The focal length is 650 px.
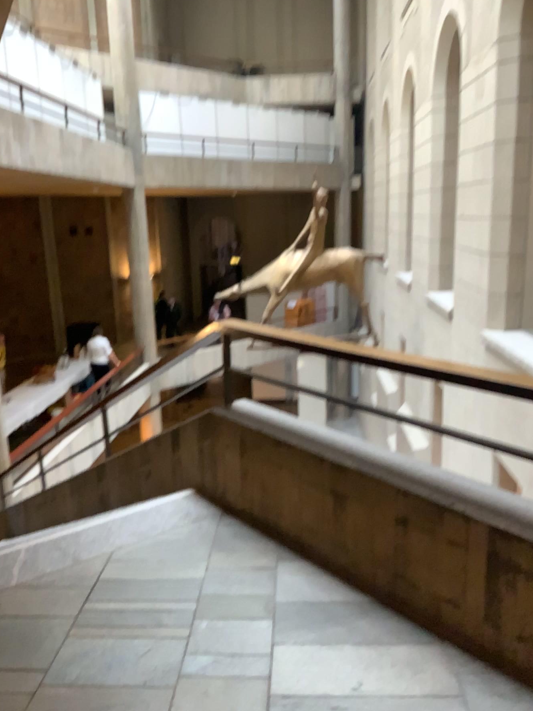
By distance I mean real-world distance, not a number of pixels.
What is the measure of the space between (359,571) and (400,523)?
0.32 metres

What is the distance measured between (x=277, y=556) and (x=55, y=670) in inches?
39.5

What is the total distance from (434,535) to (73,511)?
1804 millimetres

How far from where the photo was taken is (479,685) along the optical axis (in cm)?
197

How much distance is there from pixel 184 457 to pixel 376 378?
1603 mm

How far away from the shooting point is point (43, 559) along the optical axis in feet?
9.09

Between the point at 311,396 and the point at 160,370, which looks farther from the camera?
the point at 160,370

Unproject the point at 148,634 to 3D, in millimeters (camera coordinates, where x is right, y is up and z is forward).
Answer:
(-413, -979, 2254)

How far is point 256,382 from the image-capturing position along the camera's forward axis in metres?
3.25

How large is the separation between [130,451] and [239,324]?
62.1 inches

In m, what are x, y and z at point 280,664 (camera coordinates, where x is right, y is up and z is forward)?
(0.05, -1.00, 2.09)

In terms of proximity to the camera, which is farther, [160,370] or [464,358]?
[160,370]

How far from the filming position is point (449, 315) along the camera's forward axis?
2.25 meters

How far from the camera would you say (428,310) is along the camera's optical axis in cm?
235

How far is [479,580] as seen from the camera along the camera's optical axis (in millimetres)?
2159

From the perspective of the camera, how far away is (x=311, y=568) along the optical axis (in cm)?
264

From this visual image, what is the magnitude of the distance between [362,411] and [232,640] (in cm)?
101

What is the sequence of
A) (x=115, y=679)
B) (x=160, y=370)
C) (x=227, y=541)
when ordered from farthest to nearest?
(x=160, y=370) → (x=227, y=541) → (x=115, y=679)

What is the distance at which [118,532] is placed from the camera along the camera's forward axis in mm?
2978

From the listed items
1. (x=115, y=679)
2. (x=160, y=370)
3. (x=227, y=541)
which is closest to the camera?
(x=115, y=679)

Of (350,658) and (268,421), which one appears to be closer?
(350,658)

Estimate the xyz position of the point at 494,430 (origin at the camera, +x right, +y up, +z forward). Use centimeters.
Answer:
(76, -25, 217)

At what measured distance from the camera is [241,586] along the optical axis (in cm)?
252
